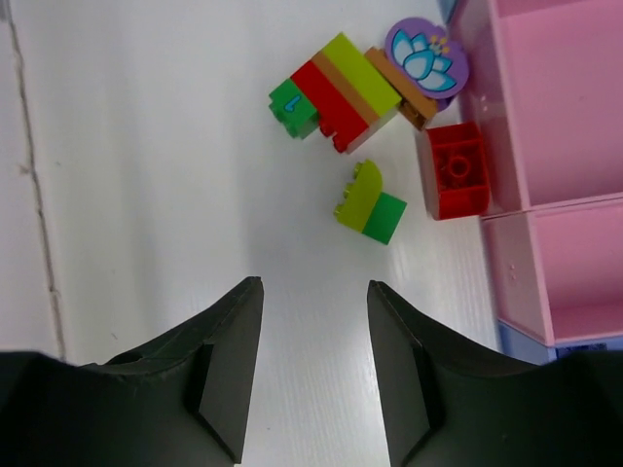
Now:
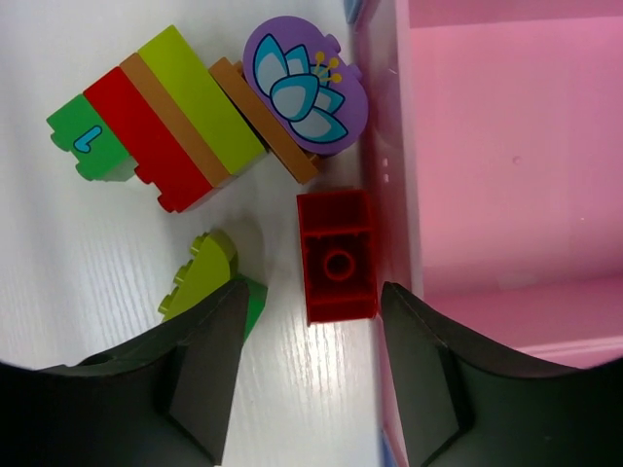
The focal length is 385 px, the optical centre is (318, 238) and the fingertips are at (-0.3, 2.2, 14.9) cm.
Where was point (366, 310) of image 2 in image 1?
[481, 197]
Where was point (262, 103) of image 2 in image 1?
[398, 71]
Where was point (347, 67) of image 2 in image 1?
[452, 43]
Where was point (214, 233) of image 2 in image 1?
[368, 162]
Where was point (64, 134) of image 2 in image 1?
[278, 102]
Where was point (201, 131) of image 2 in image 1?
[361, 92]
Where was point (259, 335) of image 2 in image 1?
[399, 234]
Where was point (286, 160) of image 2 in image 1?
[416, 104]
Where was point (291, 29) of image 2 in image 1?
[414, 24]
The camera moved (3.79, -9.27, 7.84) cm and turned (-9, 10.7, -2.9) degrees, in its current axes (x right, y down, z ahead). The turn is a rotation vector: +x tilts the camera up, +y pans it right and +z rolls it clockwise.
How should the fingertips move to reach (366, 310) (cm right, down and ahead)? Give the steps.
Same point in image 1: (481, 197)
Lens distortion: small
Without the rotation = (481, 197) rotated by (9, -10.7, 2.9) degrees = (408, 145)
Disparity in y = 145 − 310 = -165 px
Pixels from centre = 145 − 238 = -93 px
Depth = (focal length × move down − pixels from centre × move ahead) / disparity = (385 × (-9.27) − (-93) × 7.84) / (-165) = (-3568.95 − (-729.12)) / (-165) = -2839.83 / (-165) = 17.2 cm
Right of the camera = (x − centre x) × depth / focal length = (366 − 318) × 17.2 / 385 = 2.1 cm
Down from the camera = (y − centre y) × depth / focal length = (310 − 238) × 17.2 / 385 = 3.2 cm
From the fingertips = (right, down, depth) − fingertips = (2.1, 3.2, 17.2) − (-0.3, 2.2, 14.9) = (2.4, 1.0, 2.3) cm
Is that point where the fingertips would close? no
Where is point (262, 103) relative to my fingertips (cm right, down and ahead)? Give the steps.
Same point in image 1: (398, 71)
Lens distortion: small
Without the rotation = (398, 71) rotated by (9, -10.7, 2.9) degrees = (339, 1)
Disparity in y = 1 − 103 = -102 px
Pixels from centre = 1 − 238 = -237 px
Depth = (focal length × move down − pixels from centre × move ahead) / disparity = (385 × (-9.27) − (-237) × 7.84) / (-102) = (-3568.95 − (-1858.08)) / (-102) = -1710.87 / (-102) = 16.8 cm
Right of the camera = (x − centre x) × depth / focal length = (262 − 318) × 16.8 / 385 = -2.4 cm
Down from the camera = (y − centre y) × depth / focal length = (103 − 238) × 16.8 / 385 = -5.9 cm
From the fingertips = (right, down, depth) − fingertips = (-2.4, -5.9, 16.8) − (-0.3, 2.2, 14.9) = (-2.1, -8.1, 1.9) cm
Is that point where the fingertips would close? no
